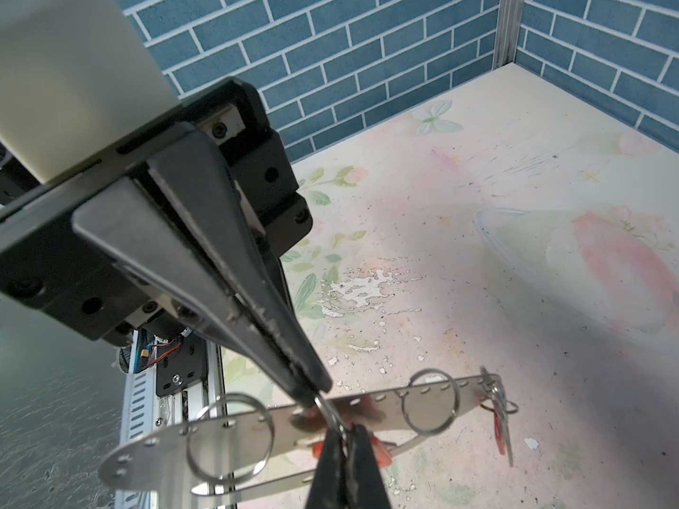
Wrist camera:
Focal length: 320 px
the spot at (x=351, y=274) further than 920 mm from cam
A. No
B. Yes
A. No

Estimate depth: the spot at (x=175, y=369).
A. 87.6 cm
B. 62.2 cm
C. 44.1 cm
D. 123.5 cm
C. 44.1 cm

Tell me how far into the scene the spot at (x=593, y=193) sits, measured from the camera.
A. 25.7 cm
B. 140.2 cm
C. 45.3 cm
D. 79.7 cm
C. 45.3 cm

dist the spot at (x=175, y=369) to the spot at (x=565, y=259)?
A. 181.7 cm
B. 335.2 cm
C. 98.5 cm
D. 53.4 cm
D. 53.4 cm

